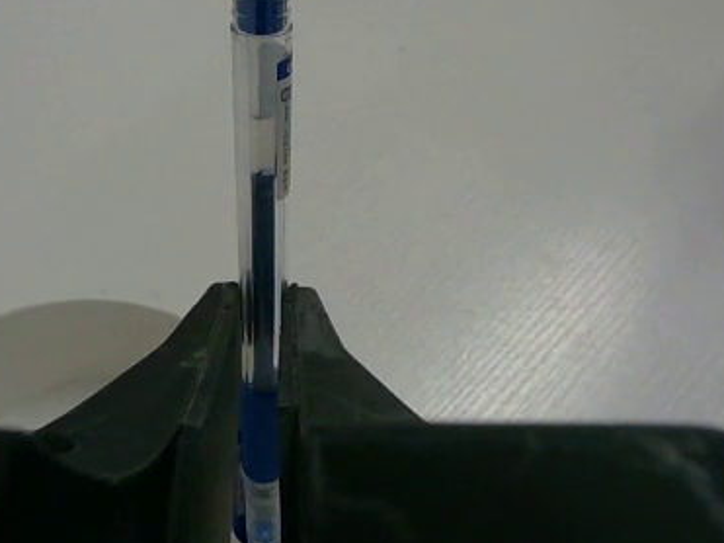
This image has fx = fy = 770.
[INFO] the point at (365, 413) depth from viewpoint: 8.6 centimeters
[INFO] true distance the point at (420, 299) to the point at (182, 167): 12.4 centimeters
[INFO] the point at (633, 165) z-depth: 36.2 centimeters
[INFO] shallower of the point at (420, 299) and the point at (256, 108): the point at (256, 108)
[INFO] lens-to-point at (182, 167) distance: 34.5 centimeters
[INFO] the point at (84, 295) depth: 31.6 centimeters
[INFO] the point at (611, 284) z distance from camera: 33.7 centimeters
